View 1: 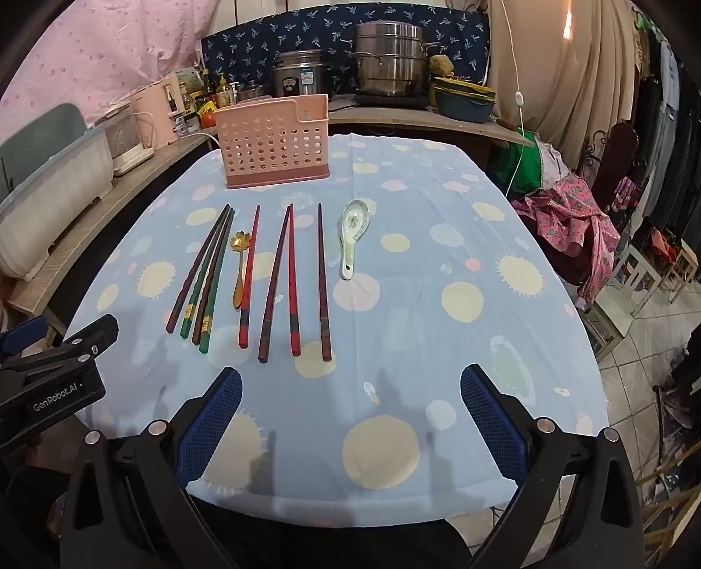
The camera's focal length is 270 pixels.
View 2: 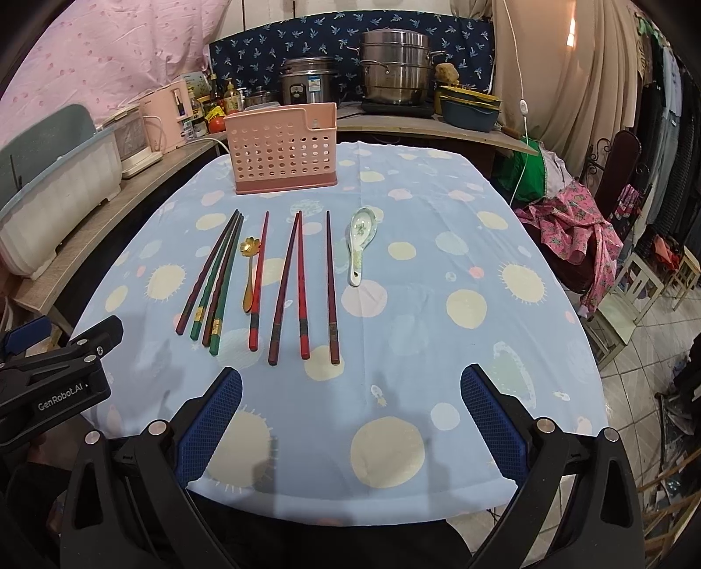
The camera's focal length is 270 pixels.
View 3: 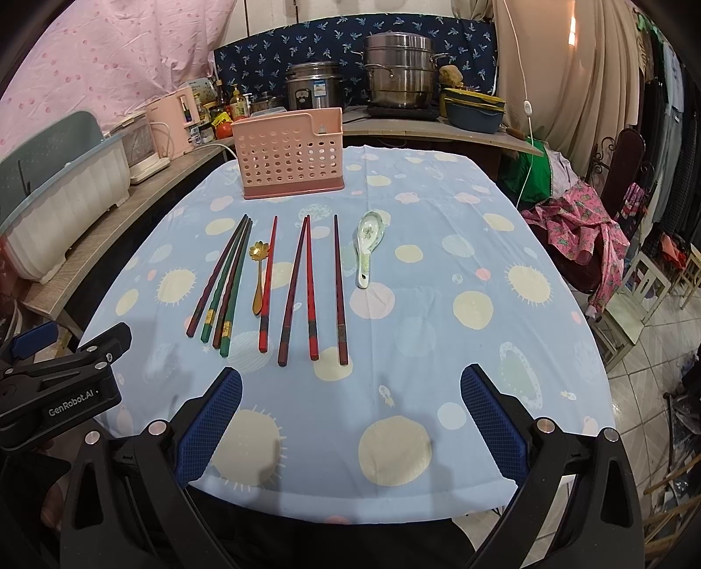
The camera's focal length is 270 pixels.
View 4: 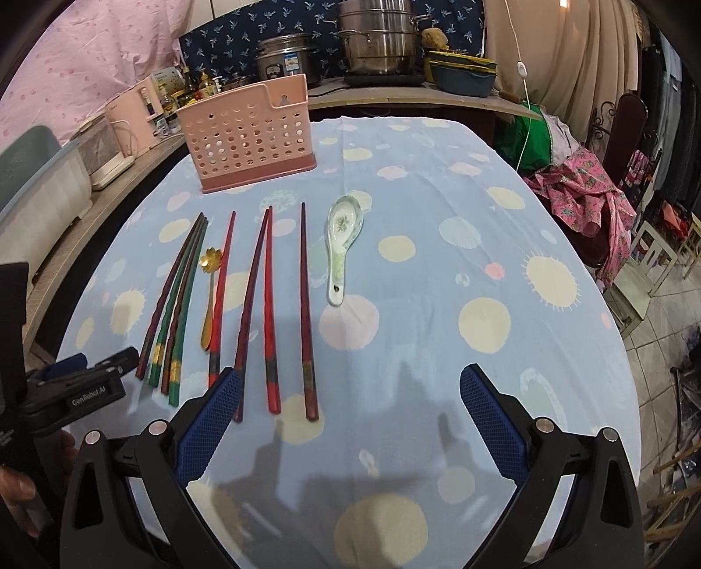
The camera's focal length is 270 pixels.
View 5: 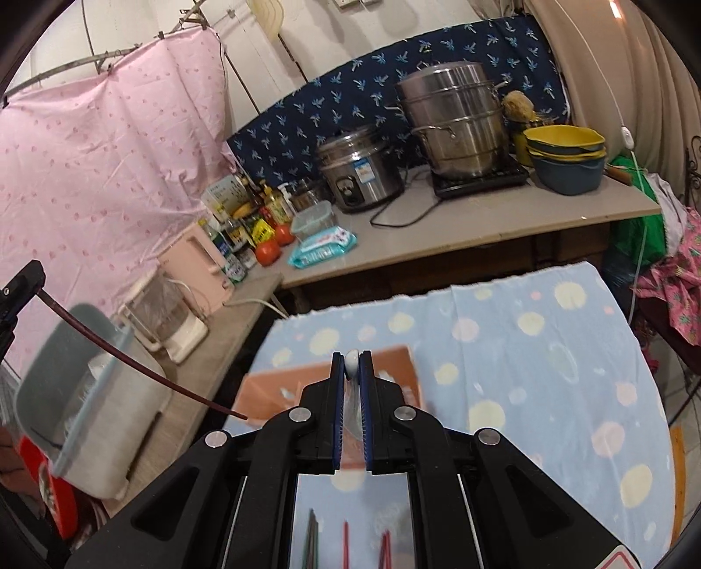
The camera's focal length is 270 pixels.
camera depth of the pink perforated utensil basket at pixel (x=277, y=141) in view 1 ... 37.0 centimeters
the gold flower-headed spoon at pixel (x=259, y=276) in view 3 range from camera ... 30.9 centimeters
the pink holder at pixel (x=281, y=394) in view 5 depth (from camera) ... 29.9 centimeters
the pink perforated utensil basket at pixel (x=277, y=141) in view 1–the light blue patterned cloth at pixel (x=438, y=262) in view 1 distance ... 30.9 centimeters
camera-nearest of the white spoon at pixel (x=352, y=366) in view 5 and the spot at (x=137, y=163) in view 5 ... The white spoon at pixel (x=352, y=366) in view 5
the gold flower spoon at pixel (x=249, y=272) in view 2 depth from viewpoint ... 30.0 centimeters
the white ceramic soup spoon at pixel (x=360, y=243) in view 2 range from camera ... 32.8 centimeters
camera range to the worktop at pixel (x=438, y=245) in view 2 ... 32.5 centimeters
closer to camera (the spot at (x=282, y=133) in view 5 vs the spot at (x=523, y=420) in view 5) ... The spot at (x=523, y=420) in view 5
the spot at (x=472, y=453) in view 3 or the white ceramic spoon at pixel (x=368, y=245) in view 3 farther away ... The white ceramic spoon at pixel (x=368, y=245) in view 3
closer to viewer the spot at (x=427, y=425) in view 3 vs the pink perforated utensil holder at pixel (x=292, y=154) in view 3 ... The spot at (x=427, y=425) in view 3
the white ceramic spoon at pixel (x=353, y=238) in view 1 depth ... 31.7 centimeters
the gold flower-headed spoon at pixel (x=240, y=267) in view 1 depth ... 28.9 centimeters
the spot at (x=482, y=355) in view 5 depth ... 34.4 centimeters
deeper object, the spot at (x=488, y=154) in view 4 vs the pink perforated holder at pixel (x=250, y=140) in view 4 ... The spot at (x=488, y=154) in view 4
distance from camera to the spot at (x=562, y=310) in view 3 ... 25.1 centimeters
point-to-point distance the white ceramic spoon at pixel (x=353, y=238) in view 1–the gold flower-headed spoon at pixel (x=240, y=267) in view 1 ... 13.5 centimeters
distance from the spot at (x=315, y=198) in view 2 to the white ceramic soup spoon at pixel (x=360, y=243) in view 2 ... 13.8 centimeters
